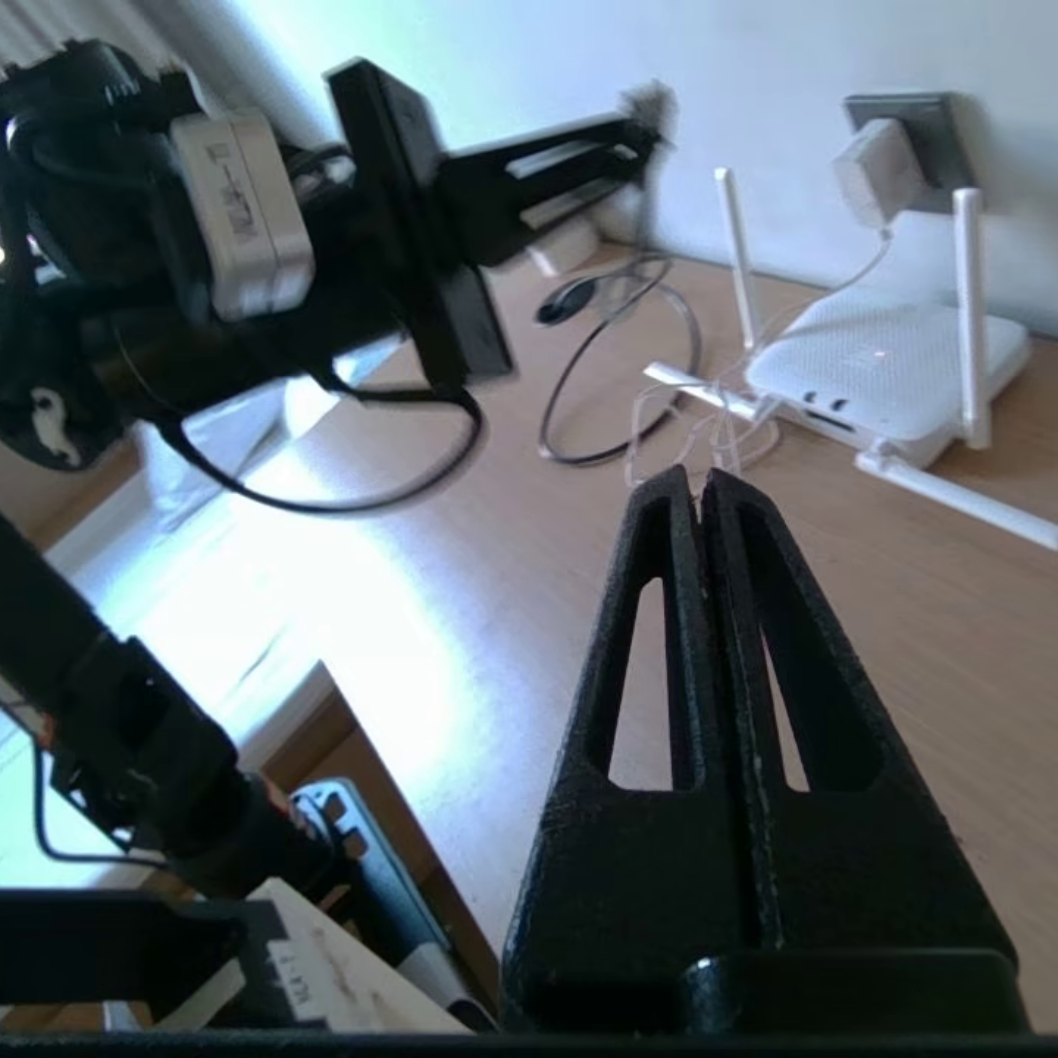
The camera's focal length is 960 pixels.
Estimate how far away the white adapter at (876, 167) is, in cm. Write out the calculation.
True size ≈ 6.0 cm
Edges: (861, 129), (895, 215)
Size in pixels = √((895 - 861)² + (215 - 129)²) = 92 px
Depth = focal length × true size / size in pixels = 960 × 6.0 / 92 = 62.6 cm
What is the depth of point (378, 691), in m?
0.814
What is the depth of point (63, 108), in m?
0.359
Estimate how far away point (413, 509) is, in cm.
99.3
